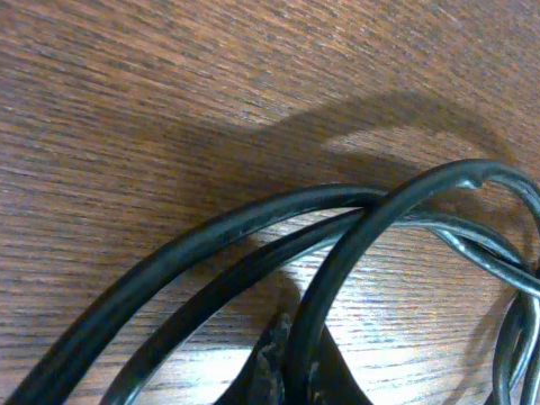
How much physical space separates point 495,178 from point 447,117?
22mm

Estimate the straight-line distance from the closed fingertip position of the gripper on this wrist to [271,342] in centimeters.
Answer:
2.0

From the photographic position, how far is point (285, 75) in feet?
0.255

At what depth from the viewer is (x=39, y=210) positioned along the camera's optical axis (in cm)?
7.0

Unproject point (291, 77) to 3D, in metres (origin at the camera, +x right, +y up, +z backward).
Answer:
(0.005, 0.027, -0.078)

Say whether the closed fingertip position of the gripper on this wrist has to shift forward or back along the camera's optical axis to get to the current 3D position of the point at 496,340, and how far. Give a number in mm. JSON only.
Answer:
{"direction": "forward", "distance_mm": 45}

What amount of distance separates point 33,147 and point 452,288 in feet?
0.401

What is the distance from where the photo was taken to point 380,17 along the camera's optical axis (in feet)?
0.266

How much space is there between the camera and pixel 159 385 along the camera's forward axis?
0.296ft

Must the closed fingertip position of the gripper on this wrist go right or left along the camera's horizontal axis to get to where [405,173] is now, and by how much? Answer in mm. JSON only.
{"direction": "right", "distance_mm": 29}

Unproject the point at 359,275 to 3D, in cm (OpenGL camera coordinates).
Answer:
(2.5, -2.1, -10.2)

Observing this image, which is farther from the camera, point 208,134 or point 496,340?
point 496,340

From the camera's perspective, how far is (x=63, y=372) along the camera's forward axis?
2.64 inches

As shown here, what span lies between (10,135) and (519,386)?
0.634ft

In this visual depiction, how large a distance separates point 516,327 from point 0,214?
164mm

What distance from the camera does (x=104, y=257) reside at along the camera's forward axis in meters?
0.077

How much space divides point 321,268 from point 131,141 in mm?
46

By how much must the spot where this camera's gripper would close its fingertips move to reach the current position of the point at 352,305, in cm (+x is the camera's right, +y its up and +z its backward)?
(1.6, 0.4, -1.0)

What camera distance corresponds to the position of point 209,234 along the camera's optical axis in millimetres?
76

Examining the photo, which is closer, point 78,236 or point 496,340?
point 78,236

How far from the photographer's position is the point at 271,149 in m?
0.082

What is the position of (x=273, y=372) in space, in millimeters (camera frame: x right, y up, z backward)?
(1, -30, -64)

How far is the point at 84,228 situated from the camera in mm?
74
